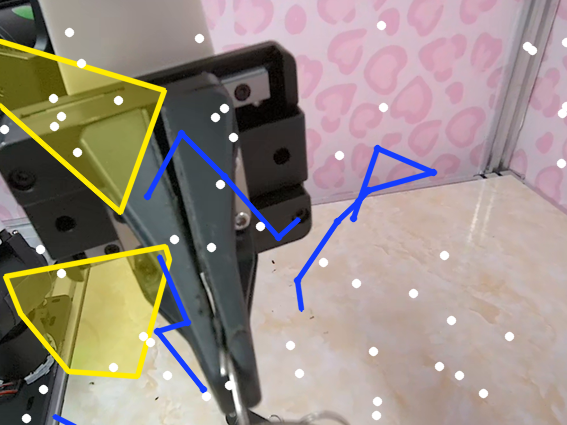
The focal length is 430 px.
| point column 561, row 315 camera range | 0.518 m. |
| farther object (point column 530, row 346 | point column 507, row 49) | Point column 507, row 49. |
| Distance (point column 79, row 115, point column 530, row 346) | 0.505 m. |
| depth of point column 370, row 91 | 0.745 m. |
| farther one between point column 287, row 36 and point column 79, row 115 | Point column 287, row 36. |
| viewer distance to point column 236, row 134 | 0.126 m. |
